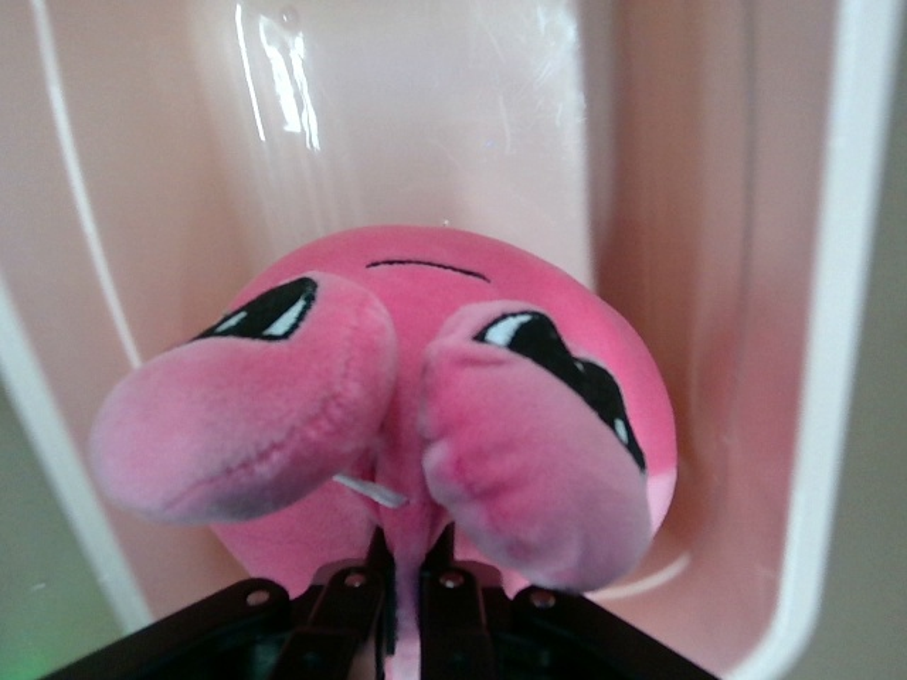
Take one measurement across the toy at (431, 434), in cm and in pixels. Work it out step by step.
Real size ~ 10.2 cm
Endpoints: (214, 326), (647, 543)
Size in the image = sqrt((647 - 214)**2 + (543 - 326)**2) = 484 px
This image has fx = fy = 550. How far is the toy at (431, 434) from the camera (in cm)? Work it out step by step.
Distance from the camera = focal length * real size / size in the image = 550 * 10.2 / 484 = 11.6 cm
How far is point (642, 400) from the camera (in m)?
0.164
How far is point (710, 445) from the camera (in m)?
0.211
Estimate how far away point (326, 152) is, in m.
0.268
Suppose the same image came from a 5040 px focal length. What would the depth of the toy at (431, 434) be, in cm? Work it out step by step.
Distance from the camera = focal length * real size / size in the image = 5040 * 10.2 / 484 = 106.2 cm
